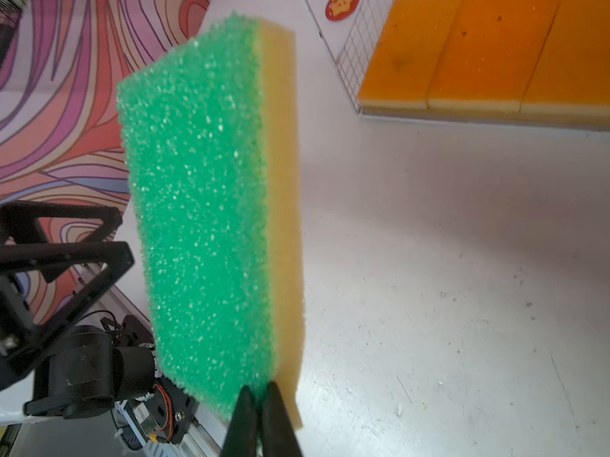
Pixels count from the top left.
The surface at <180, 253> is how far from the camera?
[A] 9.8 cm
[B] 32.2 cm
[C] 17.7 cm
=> [A] 9.8 cm
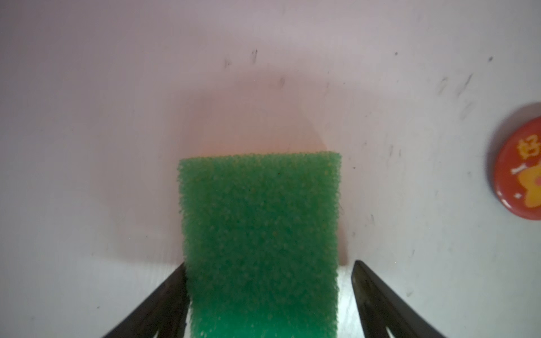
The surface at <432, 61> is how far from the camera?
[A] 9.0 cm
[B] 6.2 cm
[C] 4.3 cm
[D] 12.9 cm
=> [A] 9.0 cm
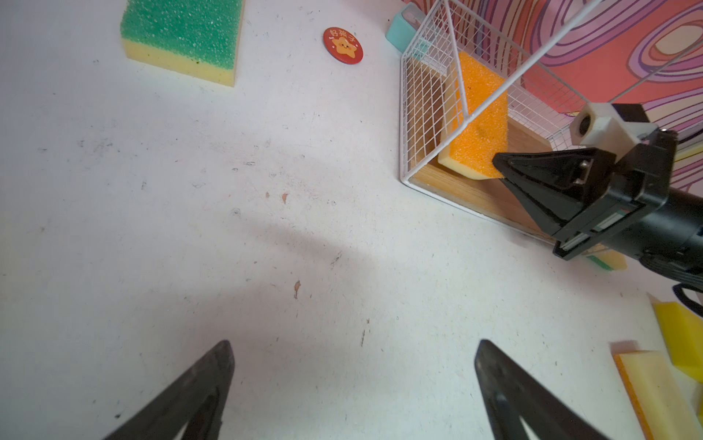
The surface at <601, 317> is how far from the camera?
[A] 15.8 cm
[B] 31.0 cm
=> [B] 31.0 cm
